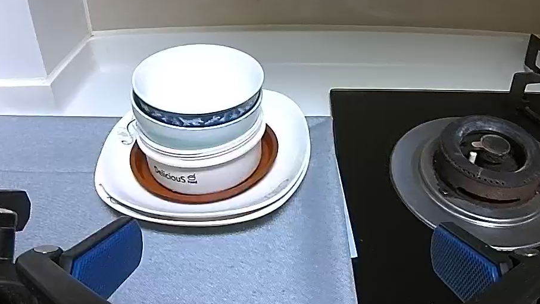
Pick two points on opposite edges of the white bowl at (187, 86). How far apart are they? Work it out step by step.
Actual size ≈ 11.3 cm
Opposite edges: (132, 86), (262, 86)
Size in pixels = 262 − 132 = 130 px
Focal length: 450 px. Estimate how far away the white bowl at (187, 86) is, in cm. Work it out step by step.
Distance from the camera = focal length × actual size / size in pixels = 450 × 11.3 / 130 = 39.1 cm
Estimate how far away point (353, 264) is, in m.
0.35
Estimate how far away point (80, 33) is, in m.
0.63
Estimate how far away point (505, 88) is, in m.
0.60
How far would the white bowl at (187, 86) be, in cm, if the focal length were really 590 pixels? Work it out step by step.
Distance from the camera = focal length × actual size / size in pixels = 590 × 11.3 / 130 = 51.3 cm
